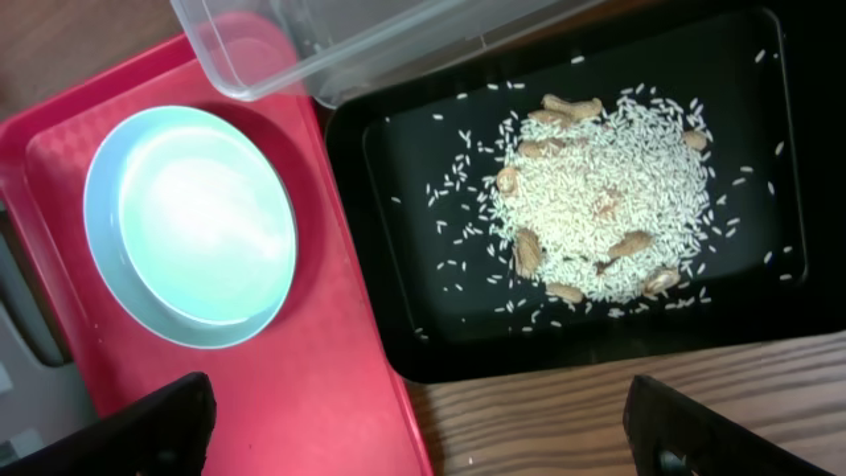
lateral and vertical gripper move to the red tray @ <315, 417> (m; positive means right and up): -0.09, -0.21
forward reach from the fingertips to the light blue bowl @ <189, 213> (m): 0.24
L/R of the light blue bowl @ <189, 213> w.r.t. gripper: left
sensor-to-red tray @ <315, 417> distance (m): 0.35
